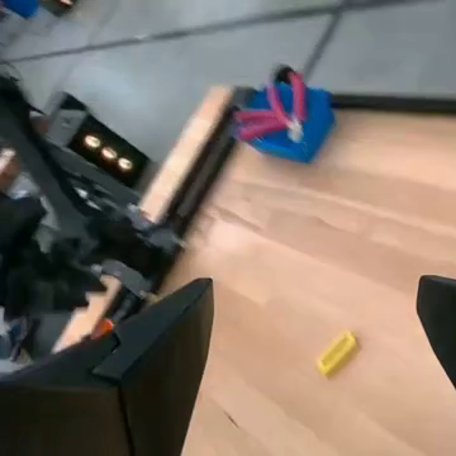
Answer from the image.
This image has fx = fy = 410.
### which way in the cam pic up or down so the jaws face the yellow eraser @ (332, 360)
down

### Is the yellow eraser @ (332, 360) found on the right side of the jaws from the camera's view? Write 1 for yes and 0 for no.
1

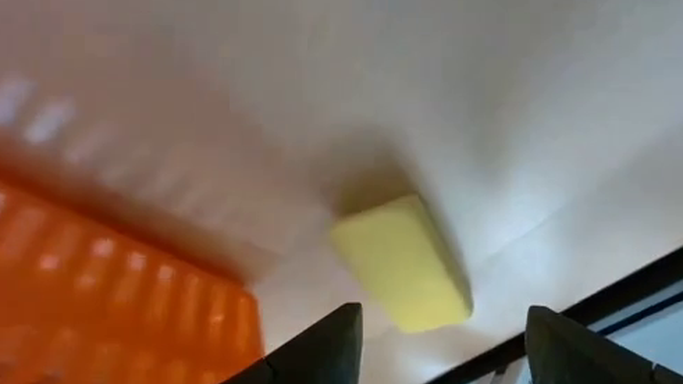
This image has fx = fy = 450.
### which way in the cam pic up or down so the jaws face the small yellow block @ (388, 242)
up

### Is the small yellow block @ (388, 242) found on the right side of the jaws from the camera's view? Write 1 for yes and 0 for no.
0

